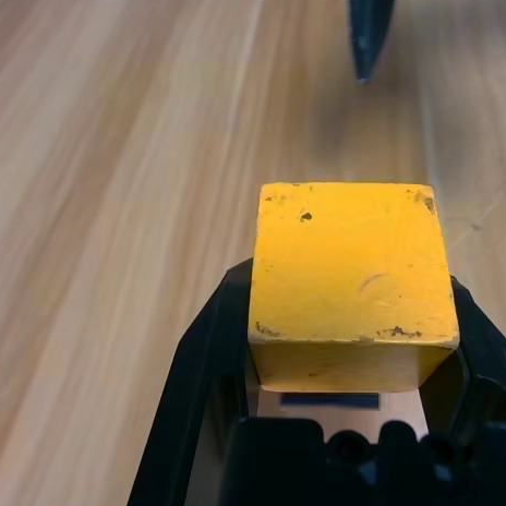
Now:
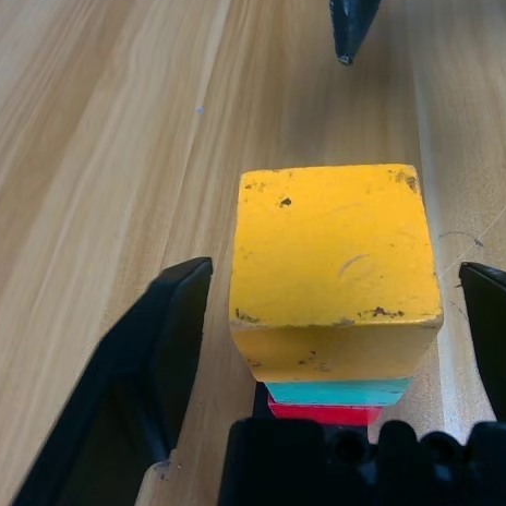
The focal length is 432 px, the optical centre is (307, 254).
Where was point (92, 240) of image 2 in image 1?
[145, 230]
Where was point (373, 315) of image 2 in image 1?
moved
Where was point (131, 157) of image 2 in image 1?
[176, 161]
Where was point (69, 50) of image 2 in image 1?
[119, 72]
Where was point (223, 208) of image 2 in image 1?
[255, 202]
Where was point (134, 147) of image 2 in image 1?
[178, 153]
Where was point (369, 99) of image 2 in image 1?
[380, 107]
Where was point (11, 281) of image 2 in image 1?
[80, 264]
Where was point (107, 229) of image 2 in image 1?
[158, 221]
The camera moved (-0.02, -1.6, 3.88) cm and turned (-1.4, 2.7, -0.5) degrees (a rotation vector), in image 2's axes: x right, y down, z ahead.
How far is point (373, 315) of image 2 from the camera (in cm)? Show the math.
Match in image 1: it moved, so can't triangulate
Depth ≈ 8.2 cm
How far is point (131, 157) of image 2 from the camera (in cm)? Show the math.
Match in image 1: (176, 161)
Lens distortion: small
Corrected for the turn = (176, 161) rotated by (1.4, -2.7, 0.5) degrees = (153, 147)
Shift in x = 153 - 131 = 22 px
Pixels from centre = 153 - 307 = -154 px
Depth = (focal length * move right - pixels from centre * move ahead) / shift = (432 * (-0.02) - (-154) * 3.88) / 22 = (-8.64 - (-597.52)) / 22 = 588.88 / 22 = 26.8 cm
